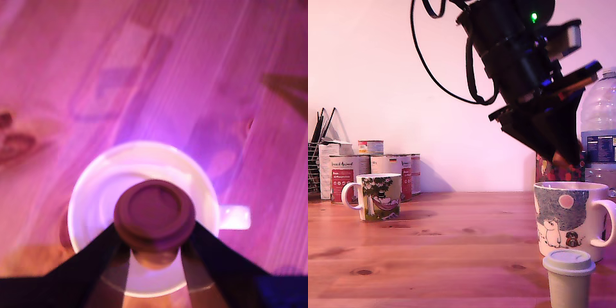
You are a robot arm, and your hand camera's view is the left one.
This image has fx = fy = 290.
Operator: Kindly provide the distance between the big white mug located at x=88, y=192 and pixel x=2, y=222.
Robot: About 10.5 centimetres
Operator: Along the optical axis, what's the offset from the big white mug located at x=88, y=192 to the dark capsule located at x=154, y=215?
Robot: About -7.1 centimetres
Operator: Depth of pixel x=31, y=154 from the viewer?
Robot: About 23.5 centimetres
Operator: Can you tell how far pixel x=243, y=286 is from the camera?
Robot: About 5.8 centimetres
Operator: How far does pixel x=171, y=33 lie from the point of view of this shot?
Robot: About 27.2 centimetres
